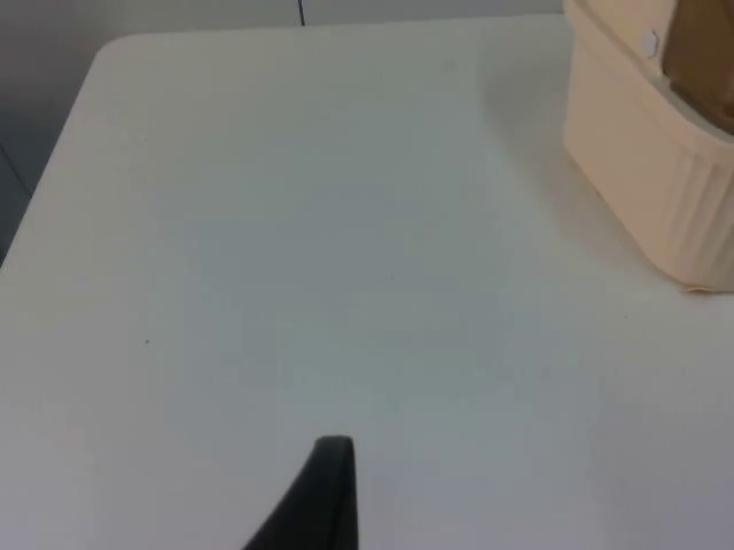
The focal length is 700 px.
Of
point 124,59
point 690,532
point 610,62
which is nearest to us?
point 690,532

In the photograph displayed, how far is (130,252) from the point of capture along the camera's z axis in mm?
538

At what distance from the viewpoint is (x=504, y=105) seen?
643mm

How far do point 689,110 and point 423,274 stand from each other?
0.200 meters

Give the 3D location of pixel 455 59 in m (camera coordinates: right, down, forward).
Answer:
(0.083, -0.226, 0.697)

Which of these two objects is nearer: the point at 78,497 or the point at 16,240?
the point at 78,497

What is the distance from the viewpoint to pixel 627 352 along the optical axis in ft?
1.499

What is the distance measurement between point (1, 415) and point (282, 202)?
0.252 metres

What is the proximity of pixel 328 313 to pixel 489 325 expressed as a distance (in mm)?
111

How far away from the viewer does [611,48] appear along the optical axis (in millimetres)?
467

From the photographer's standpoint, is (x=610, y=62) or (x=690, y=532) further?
(x=610, y=62)

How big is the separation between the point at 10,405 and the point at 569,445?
1.140ft

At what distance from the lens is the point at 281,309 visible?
1.620 ft

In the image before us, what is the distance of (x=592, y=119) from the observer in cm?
53.3

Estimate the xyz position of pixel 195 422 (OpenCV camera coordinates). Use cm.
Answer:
(-10.8, 8.3, 43.6)

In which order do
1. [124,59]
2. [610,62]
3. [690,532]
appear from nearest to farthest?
[690,532] → [610,62] → [124,59]

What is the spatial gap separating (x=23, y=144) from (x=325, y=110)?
1.436 ft

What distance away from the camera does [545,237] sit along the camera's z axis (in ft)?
1.739

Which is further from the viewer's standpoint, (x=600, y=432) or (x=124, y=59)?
(x=124, y=59)

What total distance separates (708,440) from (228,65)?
21.51 inches

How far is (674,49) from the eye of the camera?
1.394 ft

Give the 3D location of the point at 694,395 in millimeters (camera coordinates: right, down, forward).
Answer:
(198, 66, 434)

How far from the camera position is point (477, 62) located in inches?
27.27
